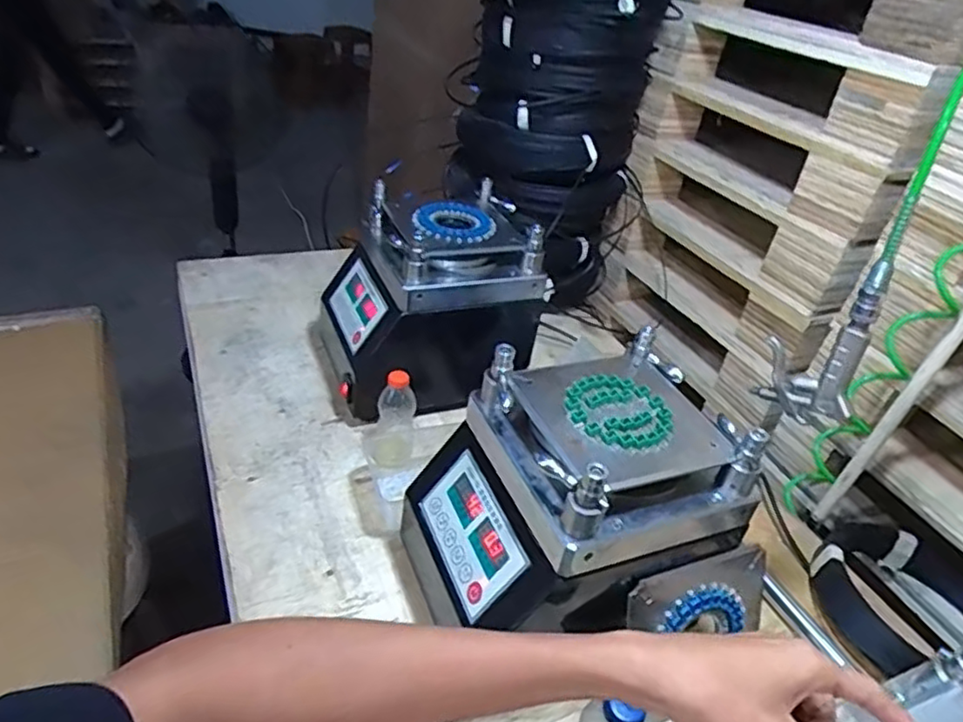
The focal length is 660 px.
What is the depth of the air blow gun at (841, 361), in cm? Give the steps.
Edges: (878, 258), (830, 420)
Actual span: about 15.8 cm
Apparent span = sqrt((878 - 830)^2 + (420 - 258)^2) = 169 px
Distance from the camera = focal length * actual span / apparent span = 660 * 15.8 / 169 = 61.7 cm
